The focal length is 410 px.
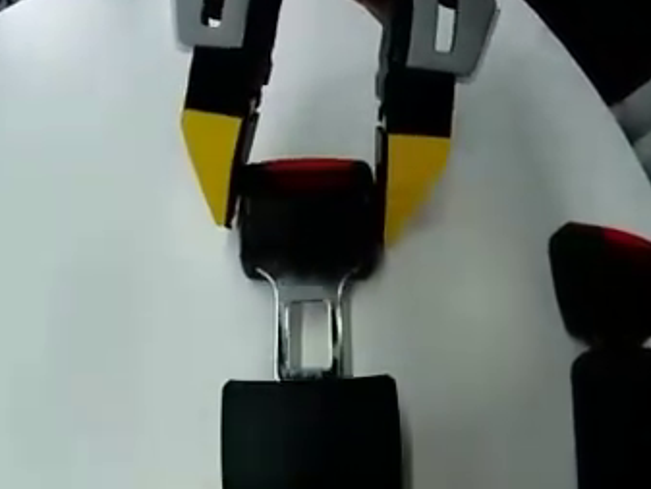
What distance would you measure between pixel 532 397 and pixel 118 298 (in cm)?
16.5

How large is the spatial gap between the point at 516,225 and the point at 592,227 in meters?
0.037

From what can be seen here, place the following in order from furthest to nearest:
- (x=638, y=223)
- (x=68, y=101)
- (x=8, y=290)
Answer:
(x=68, y=101) > (x=638, y=223) > (x=8, y=290)

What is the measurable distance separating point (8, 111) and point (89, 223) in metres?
0.184

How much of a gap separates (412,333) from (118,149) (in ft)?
0.571

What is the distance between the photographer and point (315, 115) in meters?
0.204

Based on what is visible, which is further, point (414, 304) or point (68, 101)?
point (68, 101)

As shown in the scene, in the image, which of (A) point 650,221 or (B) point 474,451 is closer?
(B) point 474,451

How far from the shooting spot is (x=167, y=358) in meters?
0.137

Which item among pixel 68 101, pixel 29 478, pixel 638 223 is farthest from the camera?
pixel 68 101

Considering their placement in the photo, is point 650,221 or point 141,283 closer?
point 141,283

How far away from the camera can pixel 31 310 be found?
14.8 centimetres

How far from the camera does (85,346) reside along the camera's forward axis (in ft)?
0.457

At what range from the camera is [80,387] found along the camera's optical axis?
130mm

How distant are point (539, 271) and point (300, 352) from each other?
0.346ft

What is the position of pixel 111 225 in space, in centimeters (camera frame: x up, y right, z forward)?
(1.3, -9.7, 17.0)

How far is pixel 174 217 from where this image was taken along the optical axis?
17.1 cm

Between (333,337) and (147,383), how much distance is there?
0.228 feet

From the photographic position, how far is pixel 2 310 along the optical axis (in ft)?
0.488

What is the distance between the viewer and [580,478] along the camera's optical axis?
10.5cm

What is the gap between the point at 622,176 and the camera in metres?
0.195

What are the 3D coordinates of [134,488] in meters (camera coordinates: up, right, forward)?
(-0.080, -0.067, 0.111)

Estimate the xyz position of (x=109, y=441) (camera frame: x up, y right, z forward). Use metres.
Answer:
(-0.067, -0.079, 0.120)
